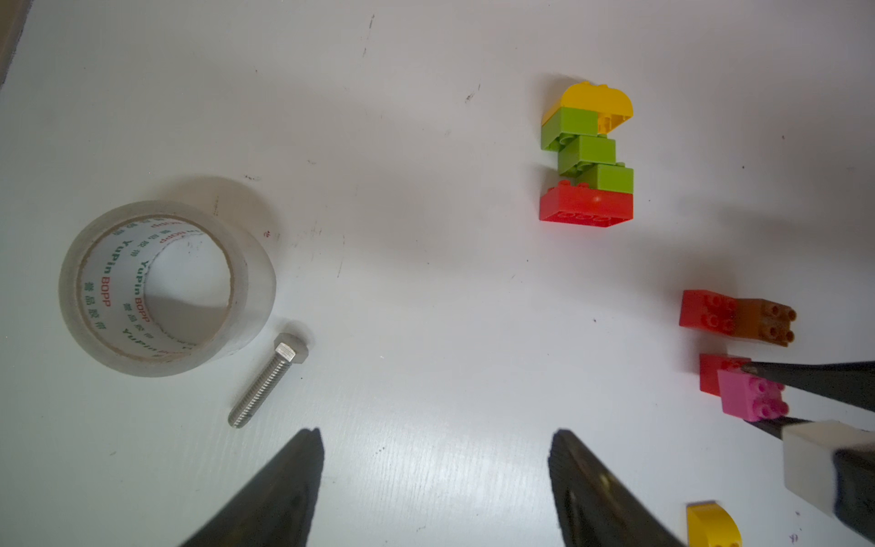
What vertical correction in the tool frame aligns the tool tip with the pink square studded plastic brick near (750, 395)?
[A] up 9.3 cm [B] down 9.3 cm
B
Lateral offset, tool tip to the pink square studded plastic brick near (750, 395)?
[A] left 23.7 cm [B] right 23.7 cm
B
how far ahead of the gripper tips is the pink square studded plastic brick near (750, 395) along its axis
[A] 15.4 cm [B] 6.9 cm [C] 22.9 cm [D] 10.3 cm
D
